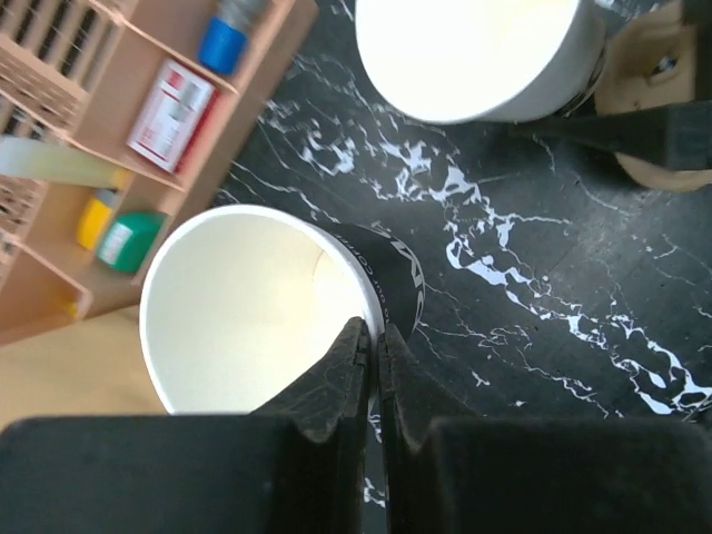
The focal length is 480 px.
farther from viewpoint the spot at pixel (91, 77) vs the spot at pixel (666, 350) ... The spot at pixel (91, 77).
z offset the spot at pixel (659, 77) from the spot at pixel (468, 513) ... 276 millimeters.
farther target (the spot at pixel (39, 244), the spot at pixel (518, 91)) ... The spot at pixel (39, 244).
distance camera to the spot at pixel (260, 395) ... 171 millimeters.
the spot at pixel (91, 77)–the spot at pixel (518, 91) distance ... 369 millimeters.
